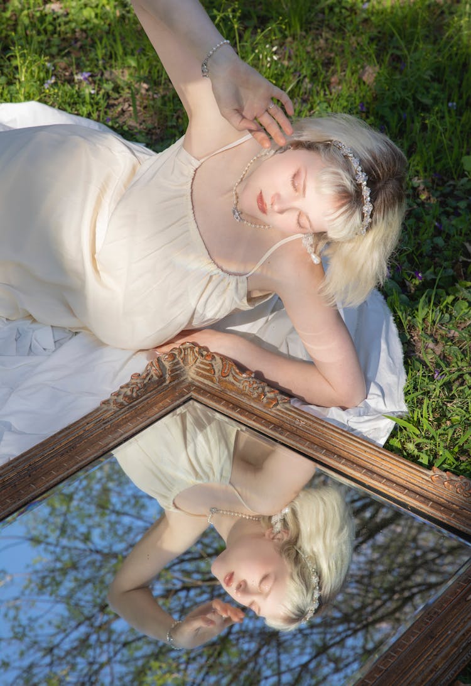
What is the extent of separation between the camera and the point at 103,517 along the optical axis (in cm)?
200

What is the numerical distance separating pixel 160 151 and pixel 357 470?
8.42ft

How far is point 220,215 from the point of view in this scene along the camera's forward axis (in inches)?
102

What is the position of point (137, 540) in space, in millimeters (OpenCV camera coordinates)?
(-251, 505, 1934)

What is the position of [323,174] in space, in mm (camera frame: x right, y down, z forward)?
(269, -513, 2311)

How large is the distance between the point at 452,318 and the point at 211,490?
1574 millimetres

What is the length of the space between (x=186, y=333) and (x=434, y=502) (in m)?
1.20

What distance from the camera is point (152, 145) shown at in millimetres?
4184

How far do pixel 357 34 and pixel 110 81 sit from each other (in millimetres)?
1607

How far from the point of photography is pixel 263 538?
1.95 metres

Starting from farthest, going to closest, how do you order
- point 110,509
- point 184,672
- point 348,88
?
point 348,88 > point 110,509 > point 184,672

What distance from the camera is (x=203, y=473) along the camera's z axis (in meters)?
2.12

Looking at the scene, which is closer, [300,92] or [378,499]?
[378,499]

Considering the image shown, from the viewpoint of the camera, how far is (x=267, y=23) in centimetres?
485

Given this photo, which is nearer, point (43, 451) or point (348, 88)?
point (43, 451)

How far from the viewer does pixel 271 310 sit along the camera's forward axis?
3.11 metres

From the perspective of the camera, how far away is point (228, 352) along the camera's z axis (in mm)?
2736

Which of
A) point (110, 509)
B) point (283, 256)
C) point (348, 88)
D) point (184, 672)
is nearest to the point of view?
point (184, 672)

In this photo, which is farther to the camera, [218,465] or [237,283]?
[237,283]

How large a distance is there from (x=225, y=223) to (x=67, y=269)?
645 millimetres

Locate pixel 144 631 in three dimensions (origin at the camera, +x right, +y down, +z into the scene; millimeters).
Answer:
(-207, 655, 1718)

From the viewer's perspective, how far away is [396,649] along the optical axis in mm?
1669

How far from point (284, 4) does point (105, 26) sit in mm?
1161
